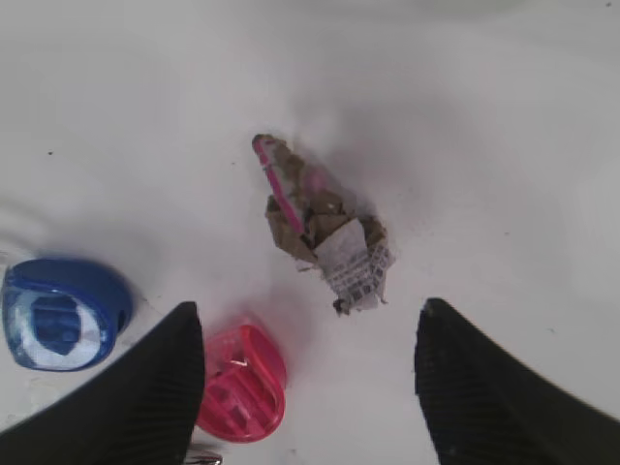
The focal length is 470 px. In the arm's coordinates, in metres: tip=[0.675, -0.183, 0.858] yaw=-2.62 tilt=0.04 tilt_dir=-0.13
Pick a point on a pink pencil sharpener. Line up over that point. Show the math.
Pink pencil sharpener: at (242, 383)
Going straight down, the gripper lands at: (307, 267)
Offset right in the image: about -0.024 m
Offset up in the image: about -0.053 m
Image right, in the arm's axes = (cos(yaw), sin(yaw)) = (cos(-2.62), sin(-2.62)) = (-0.867, -0.498)
Image up, in the arm's axes = (-sin(yaw), cos(yaw)) = (0.498, -0.867)
Move = offset right * image right + offset up * image up = -0.024 * (-0.867, -0.498) + (-0.053) * (0.498, -0.867) = (-0.006, 0.058) m
Target = tip + move = (0.675, -0.183) + (-0.006, 0.058) = (0.669, -0.125) m
Length of the move = sqrt((-0.006)^2 + 0.058^2) = 0.058 m
Lined up before moving (within 0.02 m)? 0.058 >= 0.02, so no
